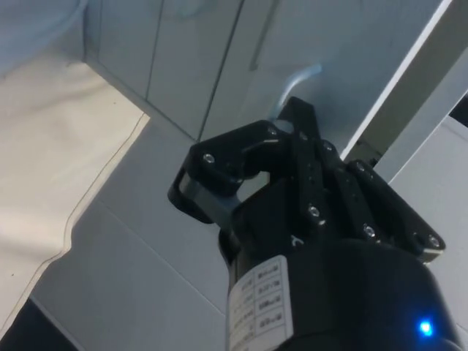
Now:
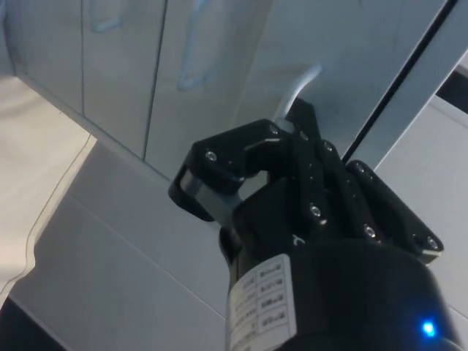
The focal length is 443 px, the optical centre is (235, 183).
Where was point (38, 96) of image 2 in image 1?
[102, 81]
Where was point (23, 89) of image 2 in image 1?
[88, 75]
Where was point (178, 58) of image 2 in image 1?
[248, 44]
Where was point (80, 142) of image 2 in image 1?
[126, 133]
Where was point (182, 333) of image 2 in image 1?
[191, 340]
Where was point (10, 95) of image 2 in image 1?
[77, 79]
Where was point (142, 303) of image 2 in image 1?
[154, 307]
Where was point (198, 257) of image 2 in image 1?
[213, 265]
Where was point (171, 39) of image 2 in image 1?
[243, 28]
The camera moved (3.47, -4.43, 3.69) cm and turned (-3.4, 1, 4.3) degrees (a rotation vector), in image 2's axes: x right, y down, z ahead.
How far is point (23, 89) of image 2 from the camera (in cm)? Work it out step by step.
In image 1: (88, 75)
Lens distortion: small
With the camera's turn undone = (88, 75) rotated by (3.4, -1, -4.3) degrees = (68, 58)
Parallax in x = 68 - 23 = 45 px
Pixels from centre = 68 - 235 = -167 px
Depth = (focal length * move right - pixels from centre * move ahead) / parallax = (443 * 3.47 - (-167) * 3.69) / 45 = (1537.21 - (-616.23)) / 45 = 2153.44 / 45 = 47.9 cm
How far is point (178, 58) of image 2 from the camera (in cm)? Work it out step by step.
In image 1: (248, 44)
Lens distortion: small
With the camera's turn undone = (248, 44) rotated by (3.4, -1, -4.3) degrees = (229, 14)
Parallax in x = 229 - 178 = 51 px
Pixels from centre = 229 - 235 = -6 px
Depth = (focal length * move right - pixels from centre * move ahead) / parallax = (443 * 3.47 - (-6) * 3.69) / 51 = (1537.21 - (-22.14)) / 51 = 1559.35 / 51 = 30.6 cm
